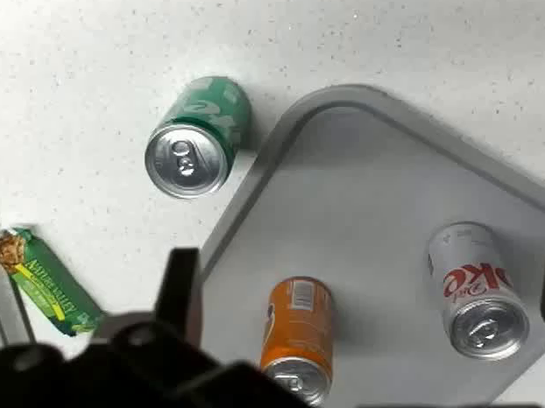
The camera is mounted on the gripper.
In the real world, how wide is the silver can at <473, 283> (inches)?
=> 2.0 inches
Say the depth of the orange can at <300, 320>. Answer in inches.
=> 20.8 inches
I'm curious how long the silver can at <473, 283> is. Answer in inches.
=> 4.5 inches
